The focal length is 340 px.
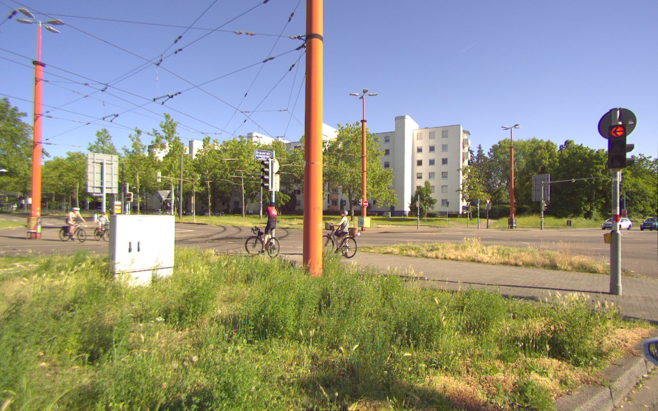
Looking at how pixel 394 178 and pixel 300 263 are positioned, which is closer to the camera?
pixel 300 263

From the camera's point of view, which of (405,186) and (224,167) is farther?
(405,186)

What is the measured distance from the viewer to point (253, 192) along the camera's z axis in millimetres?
74681

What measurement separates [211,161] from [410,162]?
40804 millimetres

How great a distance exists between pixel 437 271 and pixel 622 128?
4.69 metres

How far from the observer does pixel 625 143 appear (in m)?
6.58

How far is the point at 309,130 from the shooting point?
762cm

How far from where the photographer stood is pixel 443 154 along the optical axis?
2784 inches

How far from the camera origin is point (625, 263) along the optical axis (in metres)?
10.2

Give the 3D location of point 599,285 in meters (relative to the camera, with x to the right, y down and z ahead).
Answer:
(5.62, 1.55, 7.07)

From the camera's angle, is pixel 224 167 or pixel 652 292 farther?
pixel 224 167

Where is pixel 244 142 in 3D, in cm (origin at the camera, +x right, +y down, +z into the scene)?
(-1416, -1020, 5477)

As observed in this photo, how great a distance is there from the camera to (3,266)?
8.50 metres

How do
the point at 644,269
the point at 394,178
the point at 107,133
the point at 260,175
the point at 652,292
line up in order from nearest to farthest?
1. the point at 652,292
2. the point at 644,269
3. the point at 260,175
4. the point at 107,133
5. the point at 394,178

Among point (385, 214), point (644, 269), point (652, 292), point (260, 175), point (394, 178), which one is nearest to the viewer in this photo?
point (652, 292)

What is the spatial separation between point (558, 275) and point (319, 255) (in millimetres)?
5882

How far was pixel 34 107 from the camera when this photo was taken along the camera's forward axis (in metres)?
20.0

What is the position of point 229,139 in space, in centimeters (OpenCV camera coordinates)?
(-1643, -1059, 5406)

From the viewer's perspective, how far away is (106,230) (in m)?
6.56

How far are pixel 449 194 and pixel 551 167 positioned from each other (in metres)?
18.2

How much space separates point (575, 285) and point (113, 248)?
367 inches

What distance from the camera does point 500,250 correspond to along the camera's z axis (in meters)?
11.5

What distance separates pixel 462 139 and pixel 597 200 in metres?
27.9
